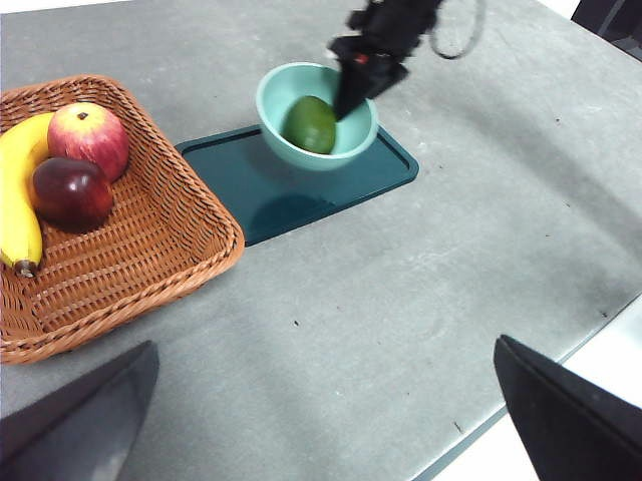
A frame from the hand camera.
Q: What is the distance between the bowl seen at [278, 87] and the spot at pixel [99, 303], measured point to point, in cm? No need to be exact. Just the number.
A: 28
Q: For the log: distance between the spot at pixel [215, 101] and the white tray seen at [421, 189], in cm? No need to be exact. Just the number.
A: white tray not found
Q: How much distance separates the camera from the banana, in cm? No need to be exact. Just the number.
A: 38
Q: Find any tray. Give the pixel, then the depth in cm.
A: [276, 191], 51 cm
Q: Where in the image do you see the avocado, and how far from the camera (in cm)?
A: [310, 123], 48 cm
